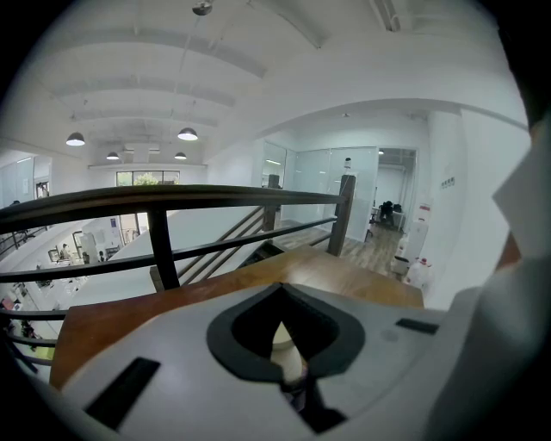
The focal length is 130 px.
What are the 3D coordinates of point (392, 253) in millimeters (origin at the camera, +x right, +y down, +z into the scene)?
(2588, 756, 2294)

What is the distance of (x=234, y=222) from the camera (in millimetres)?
2081

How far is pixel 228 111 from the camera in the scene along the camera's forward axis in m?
3.146

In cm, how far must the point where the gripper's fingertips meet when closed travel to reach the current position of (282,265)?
41.5

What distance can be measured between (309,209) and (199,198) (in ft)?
11.885

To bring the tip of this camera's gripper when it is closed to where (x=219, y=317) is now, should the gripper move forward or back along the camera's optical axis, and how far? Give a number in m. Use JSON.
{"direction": "back", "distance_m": 0.056}

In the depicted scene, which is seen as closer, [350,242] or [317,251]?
[317,251]

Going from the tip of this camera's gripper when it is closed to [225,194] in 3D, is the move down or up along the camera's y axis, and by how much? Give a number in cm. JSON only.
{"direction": "up", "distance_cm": 14.3}

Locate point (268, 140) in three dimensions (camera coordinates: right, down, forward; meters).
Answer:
(-0.225, -2.166, 3.228)

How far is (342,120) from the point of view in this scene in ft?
8.751

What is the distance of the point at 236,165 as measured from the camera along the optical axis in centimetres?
349.5

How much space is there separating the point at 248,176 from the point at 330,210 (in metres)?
2.328

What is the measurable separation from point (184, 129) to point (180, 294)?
385.8 centimetres

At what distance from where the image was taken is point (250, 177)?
10.184 ft

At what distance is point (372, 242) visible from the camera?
9.584ft

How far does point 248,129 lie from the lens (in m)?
2.620

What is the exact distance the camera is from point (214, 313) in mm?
57

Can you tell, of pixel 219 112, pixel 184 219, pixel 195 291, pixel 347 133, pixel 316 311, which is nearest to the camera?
pixel 316 311

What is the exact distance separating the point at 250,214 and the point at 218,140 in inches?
135.94

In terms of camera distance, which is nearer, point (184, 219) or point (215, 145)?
point (184, 219)

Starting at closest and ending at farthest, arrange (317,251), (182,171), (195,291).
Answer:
(195,291)
(317,251)
(182,171)

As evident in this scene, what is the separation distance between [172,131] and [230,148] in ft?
8.329

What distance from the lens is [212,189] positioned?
0.400 meters

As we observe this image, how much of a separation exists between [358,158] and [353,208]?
1268mm

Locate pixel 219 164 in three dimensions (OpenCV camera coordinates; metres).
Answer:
(-2.005, -1.959, 4.209)

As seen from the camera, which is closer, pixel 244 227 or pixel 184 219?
pixel 184 219

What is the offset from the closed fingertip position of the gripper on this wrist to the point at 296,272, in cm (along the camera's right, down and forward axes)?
(6.8, 14.4, 35.4)
